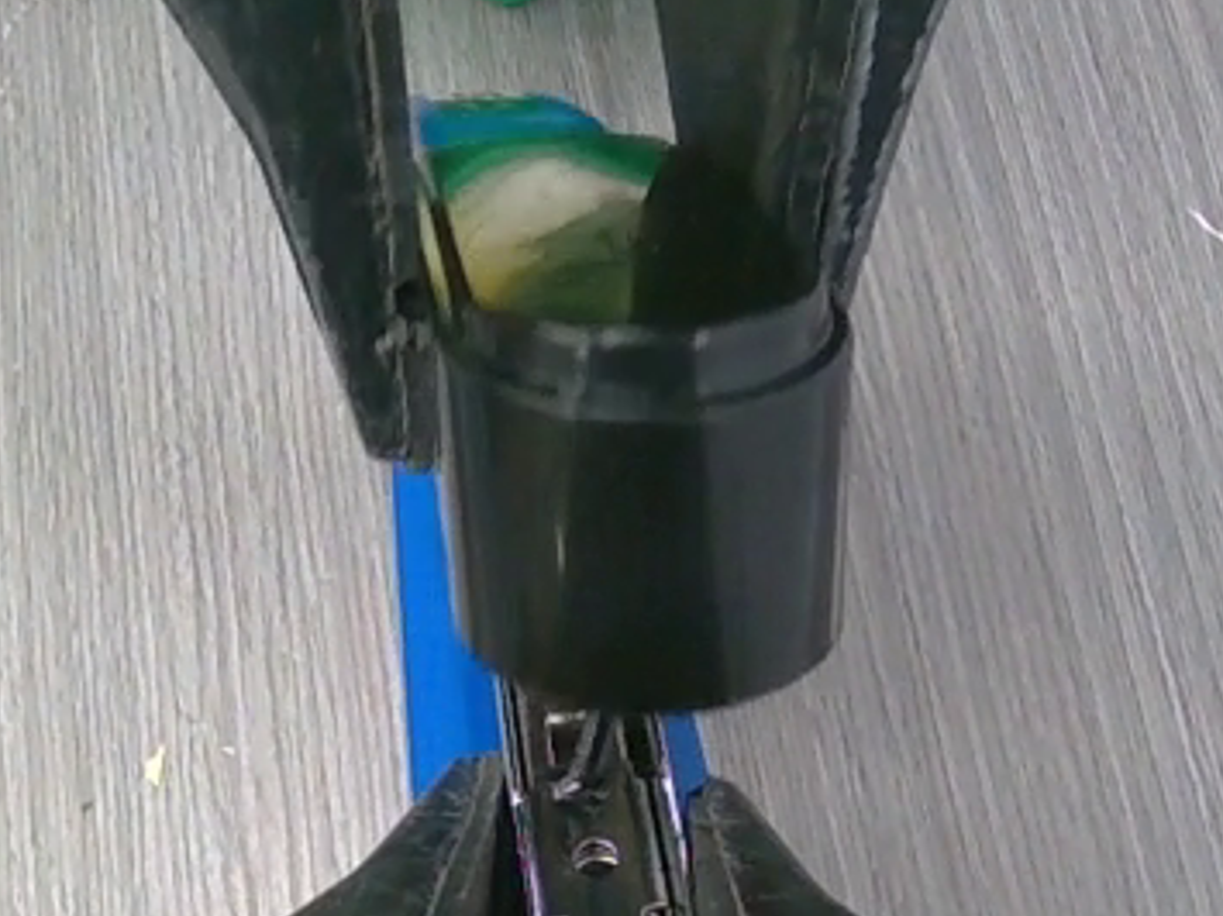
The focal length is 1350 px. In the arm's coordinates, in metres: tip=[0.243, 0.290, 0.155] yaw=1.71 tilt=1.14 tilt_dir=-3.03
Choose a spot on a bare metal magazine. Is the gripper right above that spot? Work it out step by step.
Bare metal magazine: pixel (608, 800)
Spot straight below the gripper: (593, 801)
Gap right in the picture ≈ 0.001 m
Gap up in the picture ≈ -0.002 m
Picture right, in the arm's axes = (cos(yaw), sin(yaw)) = (cos(1.71), sin(1.71)) = (-0.139, 0.990)
Picture up, in the arm's axes = (-sin(yaw), cos(yaw)) = (-0.990, -0.139)
Move = gap right × picture right + gap up × picture up = 0.001 × (-0.139, 0.990) + (-0.002) × (-0.990, -0.139) = (0.002, 0.001) m
Goal = tip + move = (0.243, 0.290) + (0.002, 0.001) = (0.245, 0.291) m
Length of the move = √(0.002² + 0.001²) = 0.002 m
Lined up (within 0.02 m)? 0.002 < 0.02, so yes
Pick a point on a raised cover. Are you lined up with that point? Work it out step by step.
Raised cover: pixel (642, 521)
Spot straight below the gripper: (593, 801)
Gap right in the picture ≈ 0.000 m
Gap up in the picture ≈ 0.006 m
Picture right, in the arm's axes = (cos(yaw), sin(yaw)) = (cos(1.71), sin(1.71)) = (-0.139, 0.990)
Picture up, in the arm's axes = (-sin(yaw), cos(yaw)) = (-0.990, -0.139)
Move = gap right × picture right + gap up × picture up = 0.000 × (-0.139, 0.990) + 0.006 × (-0.990, -0.139) = (-0.006, -0.001) m
Goal = tip + move = (0.243, 0.290) + (-0.006, -0.001) = (0.237, 0.289) m
Length of the move = √((-0.006)² + (-0.001)²) = 0.006 m
Lined up (within 0.02 m)? 0.006 < 0.02, so yes
